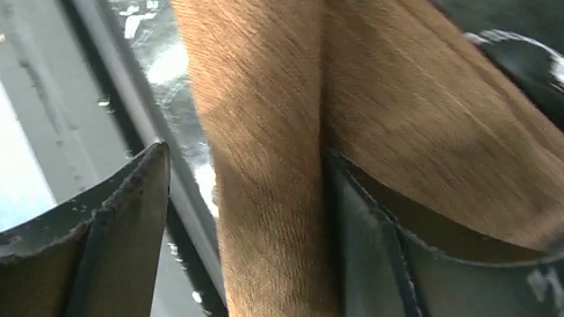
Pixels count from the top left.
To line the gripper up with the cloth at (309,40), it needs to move 0.7 inches right.
